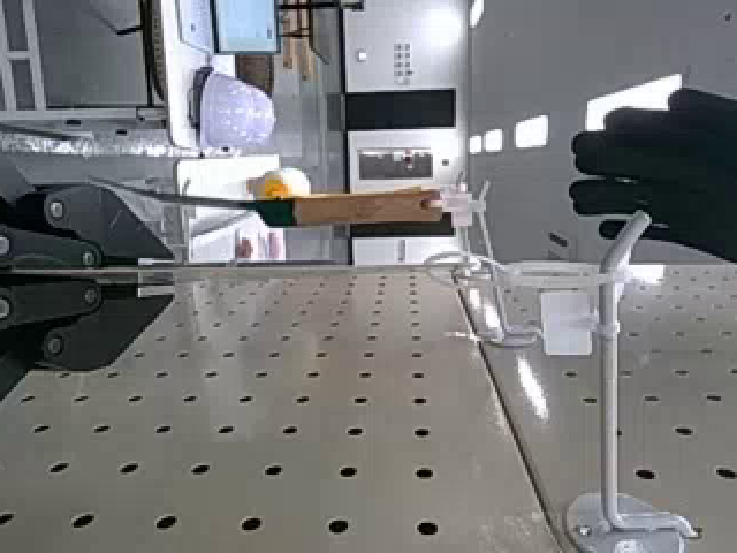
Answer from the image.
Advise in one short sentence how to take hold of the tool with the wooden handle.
Grip it firmly by the wooden handle, keeping clear of the thin metal blade.
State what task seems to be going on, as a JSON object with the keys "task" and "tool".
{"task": "hanging a tool on a pegboard hook or taking it off", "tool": "wooden-handled tool with a thin metal blade"}
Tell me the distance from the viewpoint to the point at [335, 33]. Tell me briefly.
6486 mm, roughly.
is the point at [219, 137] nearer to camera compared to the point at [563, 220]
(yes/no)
yes
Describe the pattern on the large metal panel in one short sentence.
It is covered in evenly spaced rows of dark holes.
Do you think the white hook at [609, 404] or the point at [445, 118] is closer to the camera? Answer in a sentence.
The white hook at [609, 404] is closer to the camera.
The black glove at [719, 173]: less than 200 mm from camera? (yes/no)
no
